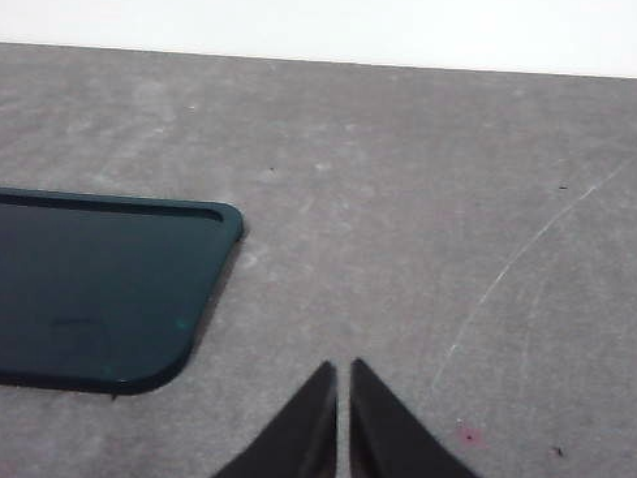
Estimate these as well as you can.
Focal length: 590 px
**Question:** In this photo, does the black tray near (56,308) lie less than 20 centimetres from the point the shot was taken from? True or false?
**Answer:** False

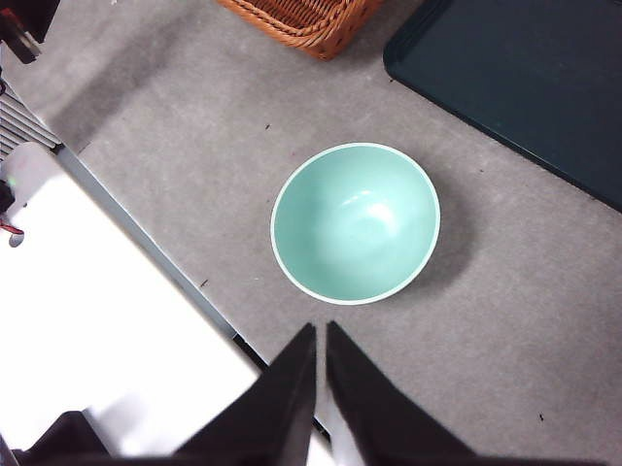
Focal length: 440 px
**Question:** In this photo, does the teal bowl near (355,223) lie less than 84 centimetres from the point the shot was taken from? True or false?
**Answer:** True

